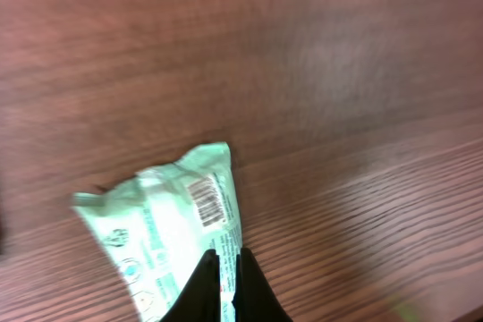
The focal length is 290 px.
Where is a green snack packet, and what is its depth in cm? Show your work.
Pixel: (164, 218)
Opposite edges: (105, 249), (240, 229)
Apparent span = √((240 - 105)² + (249 - 229)²) = 136 px
Physical span ≈ 7.6 cm
Distance = focal length × physical span / apparent span = 290 × 7.6 / 136 = 16.2 cm
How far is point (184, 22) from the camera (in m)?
0.149
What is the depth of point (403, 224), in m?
0.241
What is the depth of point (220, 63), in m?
0.160
